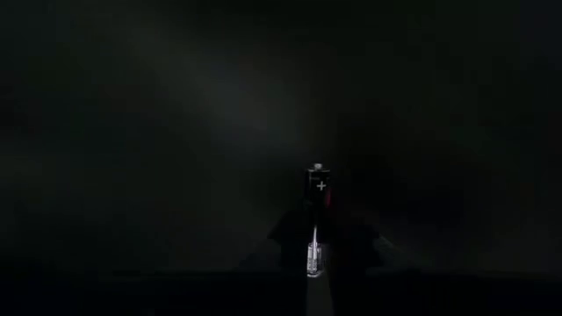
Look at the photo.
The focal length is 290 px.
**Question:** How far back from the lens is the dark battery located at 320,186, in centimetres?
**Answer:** about 9.6 cm

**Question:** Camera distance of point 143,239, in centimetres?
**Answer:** about 17.4 cm

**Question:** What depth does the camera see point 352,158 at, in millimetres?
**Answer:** about 140 mm

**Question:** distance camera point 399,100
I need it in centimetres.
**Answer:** about 13.3 cm

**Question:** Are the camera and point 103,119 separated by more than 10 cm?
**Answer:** yep

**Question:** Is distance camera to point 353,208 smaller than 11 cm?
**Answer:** nope

